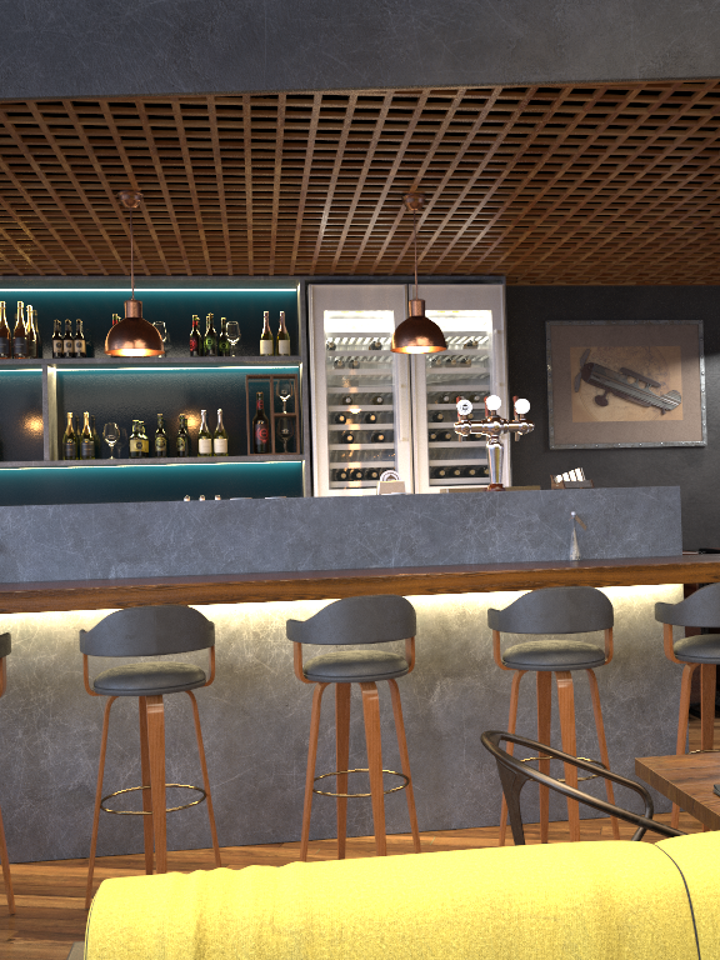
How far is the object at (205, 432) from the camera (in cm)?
652.4
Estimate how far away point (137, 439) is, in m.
6.343
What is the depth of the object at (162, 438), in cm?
647.1
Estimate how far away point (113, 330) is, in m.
6.343
